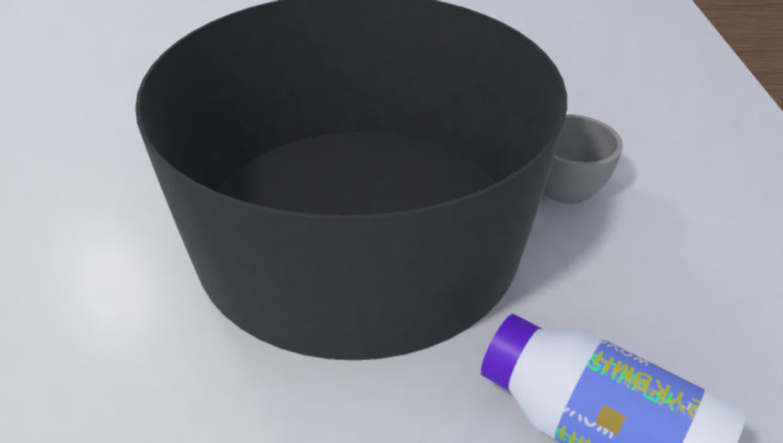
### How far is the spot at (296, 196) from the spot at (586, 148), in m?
0.177 m

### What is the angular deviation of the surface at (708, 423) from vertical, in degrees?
83 degrees

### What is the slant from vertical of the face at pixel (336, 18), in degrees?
3 degrees

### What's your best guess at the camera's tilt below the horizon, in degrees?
42 degrees

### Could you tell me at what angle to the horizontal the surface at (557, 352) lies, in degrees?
30 degrees

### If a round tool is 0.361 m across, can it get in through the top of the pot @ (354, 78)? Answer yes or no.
No

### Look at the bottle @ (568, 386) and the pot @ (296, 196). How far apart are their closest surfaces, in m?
0.020 m

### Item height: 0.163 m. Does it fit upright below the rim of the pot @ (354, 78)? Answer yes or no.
No

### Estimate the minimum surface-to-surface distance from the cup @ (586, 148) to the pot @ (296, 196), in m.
0.010 m

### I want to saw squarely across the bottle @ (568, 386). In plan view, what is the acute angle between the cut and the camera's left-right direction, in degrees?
55 degrees

